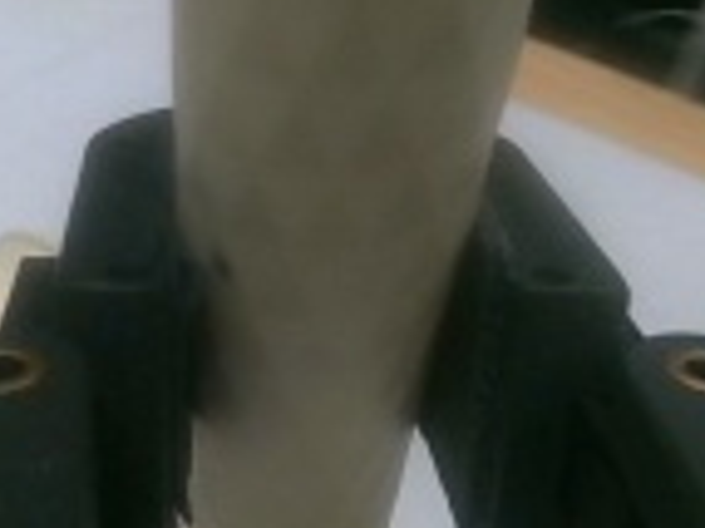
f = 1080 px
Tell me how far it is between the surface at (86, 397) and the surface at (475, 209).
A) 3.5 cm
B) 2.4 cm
A
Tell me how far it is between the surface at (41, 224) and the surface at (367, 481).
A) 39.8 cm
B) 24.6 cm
B
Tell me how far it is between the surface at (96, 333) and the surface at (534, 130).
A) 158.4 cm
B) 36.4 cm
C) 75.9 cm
B
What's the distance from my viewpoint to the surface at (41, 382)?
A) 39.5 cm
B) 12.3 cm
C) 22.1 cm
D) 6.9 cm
D
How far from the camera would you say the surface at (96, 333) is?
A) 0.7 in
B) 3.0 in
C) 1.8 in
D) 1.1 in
B
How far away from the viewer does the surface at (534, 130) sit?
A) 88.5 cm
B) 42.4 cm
B
